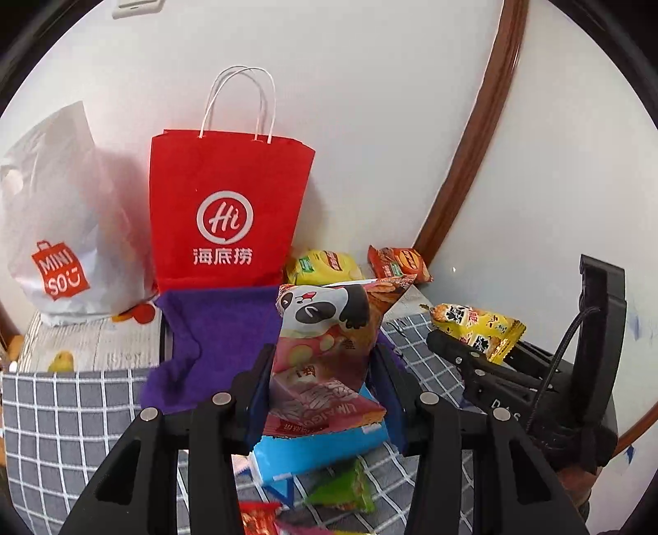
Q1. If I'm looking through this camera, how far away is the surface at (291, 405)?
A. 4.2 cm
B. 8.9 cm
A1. B. 8.9 cm

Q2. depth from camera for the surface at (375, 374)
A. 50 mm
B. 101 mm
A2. B. 101 mm

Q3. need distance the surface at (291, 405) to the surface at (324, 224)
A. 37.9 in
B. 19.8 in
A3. B. 19.8 in

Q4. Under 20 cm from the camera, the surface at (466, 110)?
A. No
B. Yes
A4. A. No

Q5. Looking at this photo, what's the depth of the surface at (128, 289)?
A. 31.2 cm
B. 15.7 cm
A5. A. 31.2 cm

